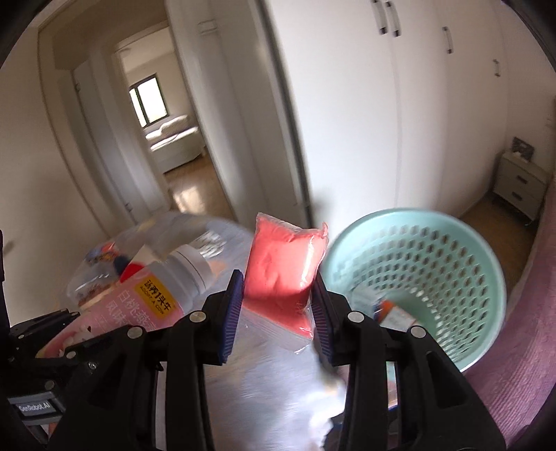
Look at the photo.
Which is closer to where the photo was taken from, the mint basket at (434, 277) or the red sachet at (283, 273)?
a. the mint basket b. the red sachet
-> b.
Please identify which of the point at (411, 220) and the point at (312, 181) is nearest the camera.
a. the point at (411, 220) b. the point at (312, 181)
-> a.
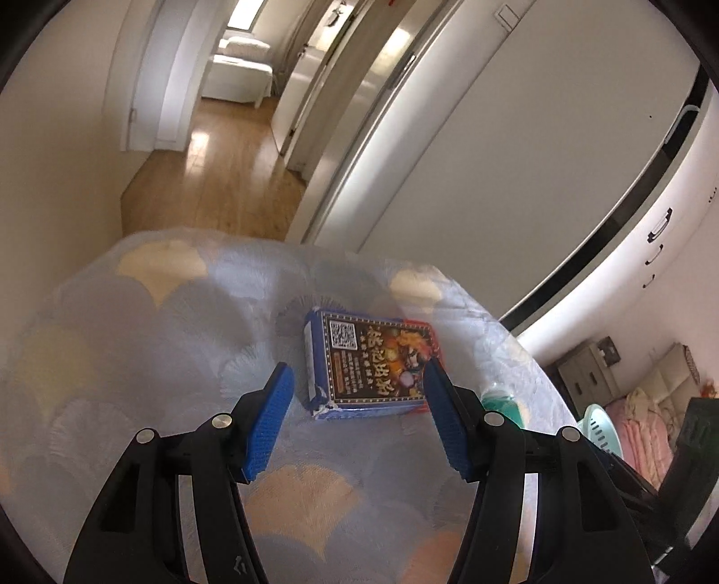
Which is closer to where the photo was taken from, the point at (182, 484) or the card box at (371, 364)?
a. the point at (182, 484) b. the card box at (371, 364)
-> a.
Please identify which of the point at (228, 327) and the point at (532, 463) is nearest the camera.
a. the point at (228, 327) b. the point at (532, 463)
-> b.
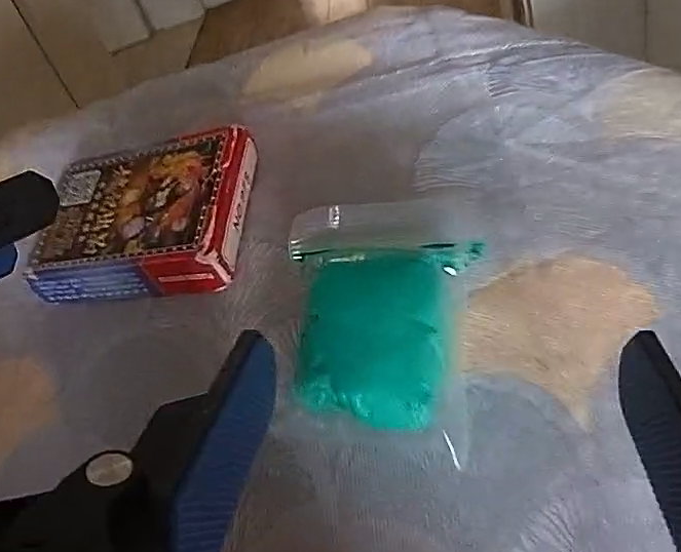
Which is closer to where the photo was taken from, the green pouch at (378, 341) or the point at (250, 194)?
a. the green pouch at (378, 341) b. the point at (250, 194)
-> a.
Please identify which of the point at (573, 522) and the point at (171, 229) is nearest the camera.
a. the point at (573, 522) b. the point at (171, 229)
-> a.
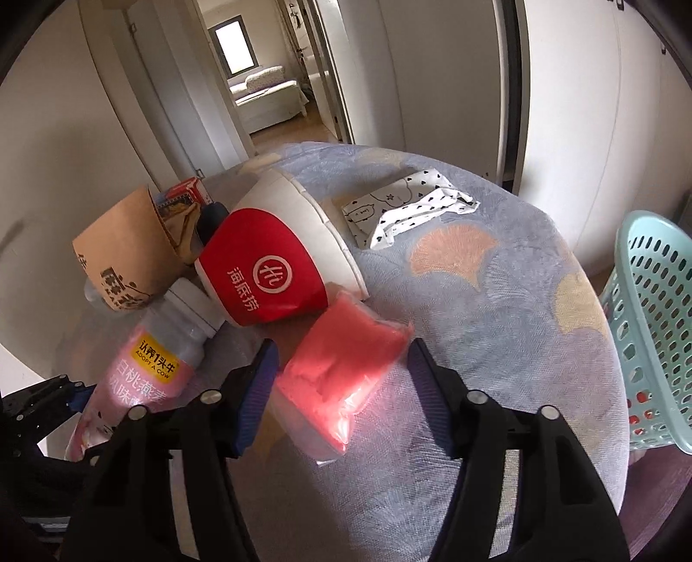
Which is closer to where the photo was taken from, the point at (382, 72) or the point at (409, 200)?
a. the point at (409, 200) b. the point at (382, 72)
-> a.
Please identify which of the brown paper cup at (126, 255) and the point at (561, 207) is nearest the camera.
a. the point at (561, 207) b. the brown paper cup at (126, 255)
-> b.
